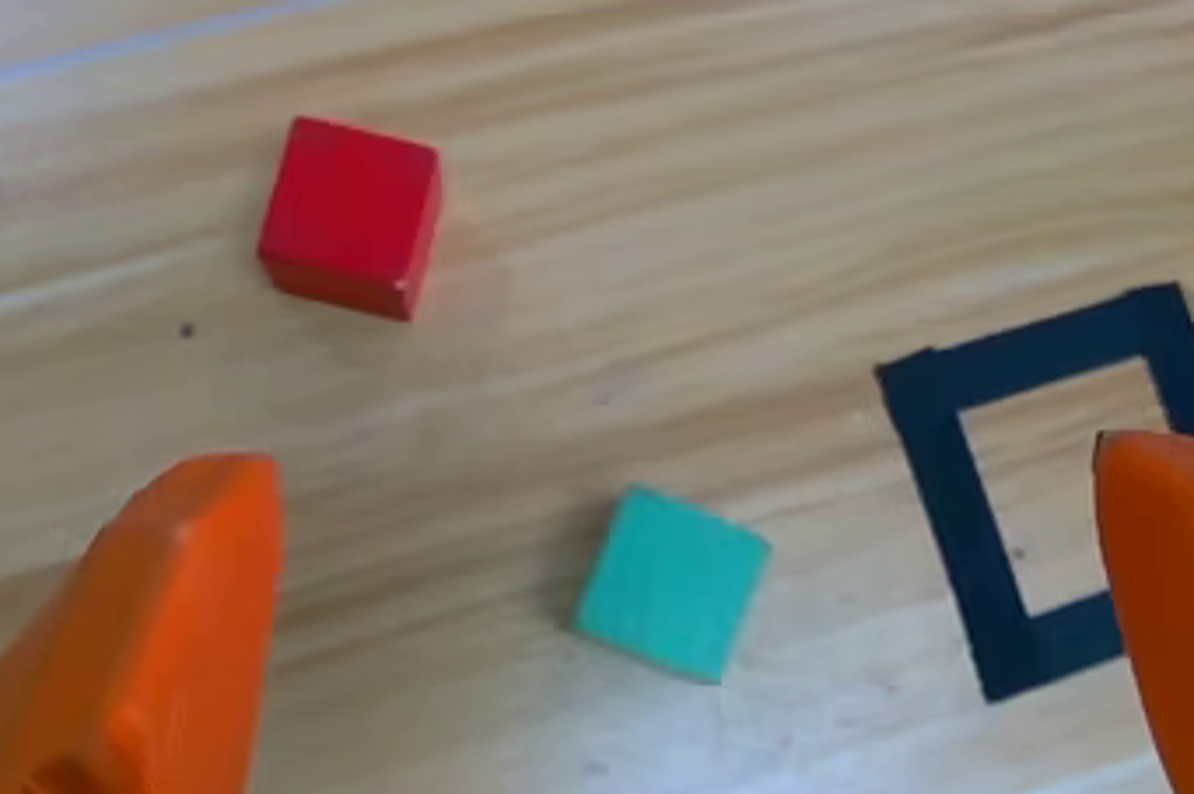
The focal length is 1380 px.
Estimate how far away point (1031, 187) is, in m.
0.426
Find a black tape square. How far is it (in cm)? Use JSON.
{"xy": [1024, 652], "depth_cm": 39.9}
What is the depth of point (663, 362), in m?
0.405
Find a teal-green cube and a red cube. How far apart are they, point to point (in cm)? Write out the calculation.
Teal-green cube: at (674, 578), depth: about 35.3 cm
Red cube: at (348, 229), depth: about 36.1 cm
Difference across the image: about 12.4 cm
Depth difference = 36.1 - 35.3 = 0.8 cm
Distance = sqrt(difference across the image^2 + depth difference^2) = sqrt(12.4^2 + 0.8^2) = 12.4 cm
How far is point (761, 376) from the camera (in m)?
0.407
